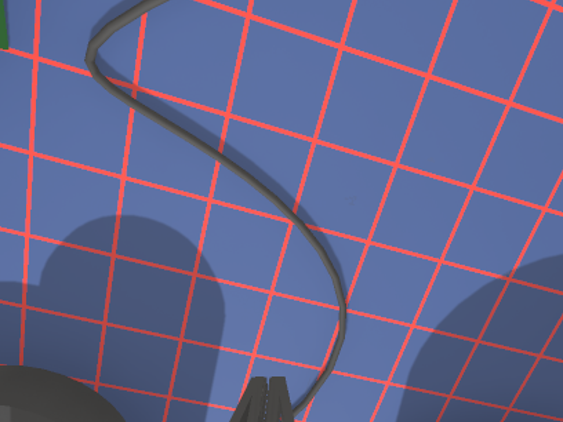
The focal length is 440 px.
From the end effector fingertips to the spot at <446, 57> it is 123 mm.
